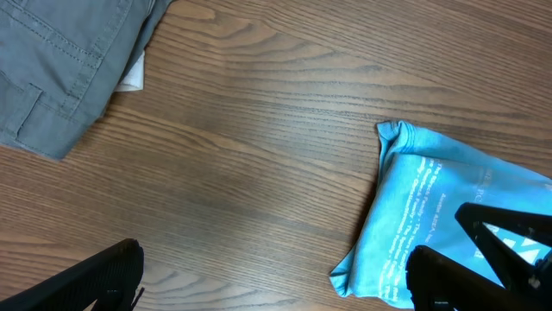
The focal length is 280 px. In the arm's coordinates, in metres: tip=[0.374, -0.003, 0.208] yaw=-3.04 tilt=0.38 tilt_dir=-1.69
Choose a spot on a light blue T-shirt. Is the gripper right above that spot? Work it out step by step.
Light blue T-shirt: at (440, 174)
Where the gripper would land: (259, 169)
Offset right in the image ≈ 0.187 m
Offset up in the image ≈ -0.001 m
Image right, in the arm's axes = (cos(yaw), sin(yaw)) = (cos(-3.04), sin(-3.04)) = (-0.995, -0.101)
Image up, in the arm's axes = (-sin(yaw), cos(yaw)) = (0.101, -0.995)
Move = offset right × image right + offset up × image up = 0.187 × (-0.995, -0.101) + (-0.001) × (0.101, -0.995) = (-0.186, -0.018) m
Target = tip + move = (0.374, -0.003) + (-0.186, -0.018) = (0.188, -0.021) m
Length of the move = √((-0.186)² + (-0.018)²) = 0.187 m
Lined up (within 0.02 m)? 0.187 ≥ 0.02, so no
